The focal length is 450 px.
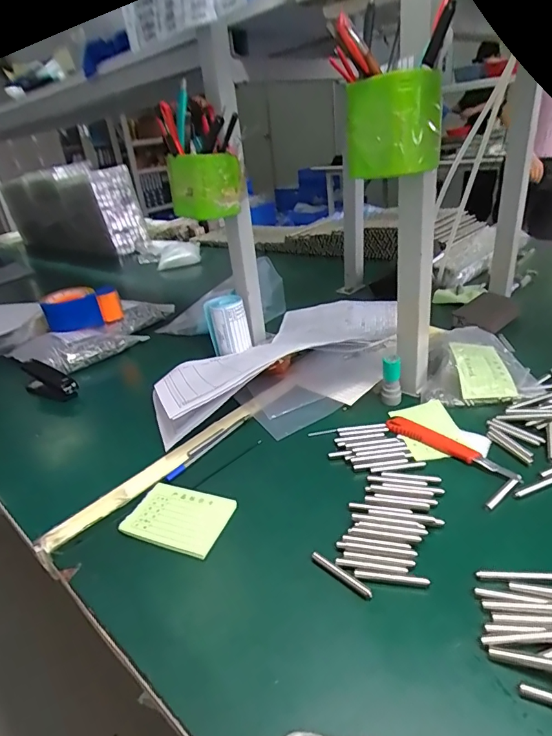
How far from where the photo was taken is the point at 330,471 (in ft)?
1.614

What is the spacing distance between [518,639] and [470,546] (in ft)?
0.265

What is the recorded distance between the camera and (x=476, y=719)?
0.904 feet

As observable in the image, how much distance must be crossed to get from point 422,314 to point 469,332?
0.201m

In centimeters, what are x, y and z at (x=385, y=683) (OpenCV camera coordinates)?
(7.4, 21.4, 30.4)

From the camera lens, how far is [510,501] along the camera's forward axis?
16.62 inches

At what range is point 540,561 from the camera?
36.2 cm

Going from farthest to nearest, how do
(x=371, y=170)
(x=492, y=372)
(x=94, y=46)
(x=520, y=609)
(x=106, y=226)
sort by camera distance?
(x=106, y=226)
(x=94, y=46)
(x=492, y=372)
(x=371, y=170)
(x=520, y=609)

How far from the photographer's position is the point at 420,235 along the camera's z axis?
0.499 m

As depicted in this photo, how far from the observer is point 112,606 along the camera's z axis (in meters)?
0.390

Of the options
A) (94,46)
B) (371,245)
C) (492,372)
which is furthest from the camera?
(371,245)

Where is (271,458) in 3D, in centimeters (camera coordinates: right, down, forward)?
(-0.6, 10.5, 51.7)

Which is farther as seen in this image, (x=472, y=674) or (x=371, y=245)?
(x=371, y=245)

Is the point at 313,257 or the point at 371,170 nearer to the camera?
the point at 371,170

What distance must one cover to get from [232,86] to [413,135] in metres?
0.351

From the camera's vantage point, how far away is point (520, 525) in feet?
1.304

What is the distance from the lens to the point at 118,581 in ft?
1.330

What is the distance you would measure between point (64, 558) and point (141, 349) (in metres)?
0.516

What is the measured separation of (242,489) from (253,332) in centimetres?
36.7

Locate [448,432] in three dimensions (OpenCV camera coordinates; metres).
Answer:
(0.203, 0.076, 0.525)

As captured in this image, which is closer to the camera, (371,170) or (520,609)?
(520,609)

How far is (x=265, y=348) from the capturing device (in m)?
0.735

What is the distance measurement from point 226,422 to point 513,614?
37.2 centimetres
